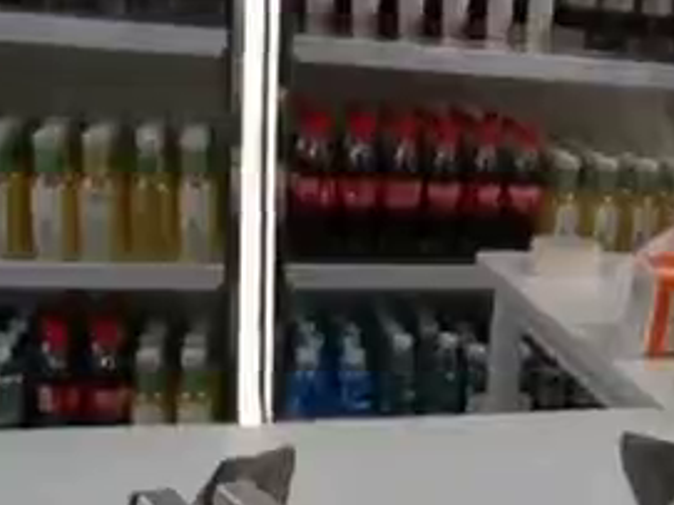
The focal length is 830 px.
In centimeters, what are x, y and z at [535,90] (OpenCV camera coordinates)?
(41.8, -33.7, 169.6)

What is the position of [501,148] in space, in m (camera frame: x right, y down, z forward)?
(0.281, -0.177, 1.385)

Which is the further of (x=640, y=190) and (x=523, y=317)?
(x=640, y=190)

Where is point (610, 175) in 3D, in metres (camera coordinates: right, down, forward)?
(0.480, -0.135, 1.399)

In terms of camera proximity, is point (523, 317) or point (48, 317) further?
point (48, 317)

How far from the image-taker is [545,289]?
103.4 centimetres

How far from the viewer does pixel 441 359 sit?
1.414m

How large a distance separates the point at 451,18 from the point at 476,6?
0.051 m

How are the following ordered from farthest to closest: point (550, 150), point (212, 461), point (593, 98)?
point (593, 98)
point (550, 150)
point (212, 461)

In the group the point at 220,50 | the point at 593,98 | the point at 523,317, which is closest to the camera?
the point at 523,317

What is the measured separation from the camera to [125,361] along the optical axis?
137.1 cm

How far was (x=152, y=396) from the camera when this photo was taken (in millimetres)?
1367

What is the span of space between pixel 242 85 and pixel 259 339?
0.370 metres

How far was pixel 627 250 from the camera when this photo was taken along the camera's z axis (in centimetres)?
142.4

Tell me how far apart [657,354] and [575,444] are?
25.3cm

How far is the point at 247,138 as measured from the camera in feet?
3.876

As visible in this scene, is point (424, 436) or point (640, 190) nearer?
point (424, 436)

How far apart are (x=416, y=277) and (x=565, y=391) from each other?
367 mm

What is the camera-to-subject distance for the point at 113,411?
135.6 centimetres

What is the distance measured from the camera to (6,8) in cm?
129.0

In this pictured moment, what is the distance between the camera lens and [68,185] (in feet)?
4.291

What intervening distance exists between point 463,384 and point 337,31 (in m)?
0.632

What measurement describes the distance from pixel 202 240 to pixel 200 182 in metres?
0.089
